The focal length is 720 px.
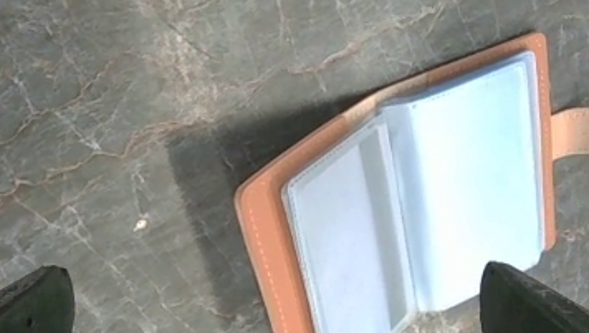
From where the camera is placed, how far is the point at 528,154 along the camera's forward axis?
296 millimetres

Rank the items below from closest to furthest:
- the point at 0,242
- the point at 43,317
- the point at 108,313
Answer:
the point at 43,317, the point at 0,242, the point at 108,313

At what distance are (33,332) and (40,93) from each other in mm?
114

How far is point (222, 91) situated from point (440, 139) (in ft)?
0.285

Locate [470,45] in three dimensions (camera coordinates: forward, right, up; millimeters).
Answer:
(285, 69, 47)

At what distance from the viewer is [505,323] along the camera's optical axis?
0.130m

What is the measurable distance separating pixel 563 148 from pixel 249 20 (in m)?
0.164

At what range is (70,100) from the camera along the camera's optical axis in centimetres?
22.2

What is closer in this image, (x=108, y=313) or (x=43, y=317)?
(x=43, y=317)

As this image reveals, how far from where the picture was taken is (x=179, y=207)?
0.249 metres

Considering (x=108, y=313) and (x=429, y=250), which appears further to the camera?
(x=429, y=250)

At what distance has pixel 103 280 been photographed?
246 mm

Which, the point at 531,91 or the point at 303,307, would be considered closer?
the point at 303,307

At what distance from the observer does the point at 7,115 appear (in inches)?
8.45

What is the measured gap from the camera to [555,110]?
0.317m

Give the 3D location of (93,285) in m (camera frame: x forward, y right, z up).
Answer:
(0.244, -0.069, -0.041)

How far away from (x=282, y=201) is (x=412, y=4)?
93 millimetres

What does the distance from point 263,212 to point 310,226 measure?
2.1 centimetres

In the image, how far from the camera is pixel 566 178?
33.4 cm

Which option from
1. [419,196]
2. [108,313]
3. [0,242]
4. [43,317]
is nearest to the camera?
[43,317]

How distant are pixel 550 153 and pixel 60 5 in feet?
0.693

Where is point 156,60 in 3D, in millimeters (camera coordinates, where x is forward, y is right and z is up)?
(230, -44, 34)

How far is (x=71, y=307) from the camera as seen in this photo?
0.479 feet
